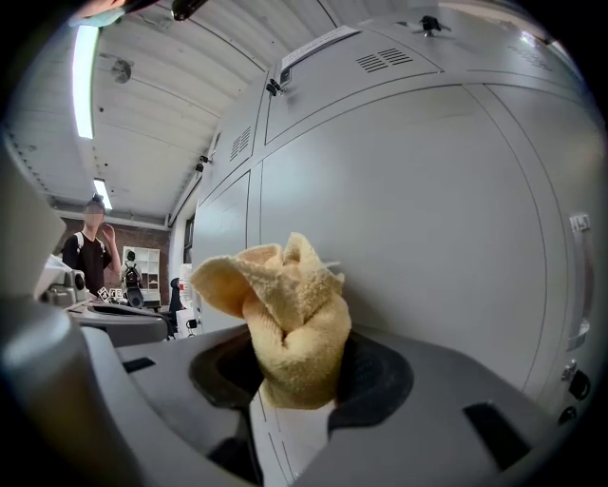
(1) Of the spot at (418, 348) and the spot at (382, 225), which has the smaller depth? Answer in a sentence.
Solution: Of the spot at (382, 225) and the spot at (418, 348), the one nearer the lens is the spot at (418, 348).
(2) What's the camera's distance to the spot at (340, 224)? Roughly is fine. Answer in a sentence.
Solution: The distance between the camera and the spot at (340, 224) comes out to 11 cm.
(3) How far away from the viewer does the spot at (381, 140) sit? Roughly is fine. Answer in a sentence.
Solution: From where the picture was taken, the spot at (381, 140) is about 10 cm away.
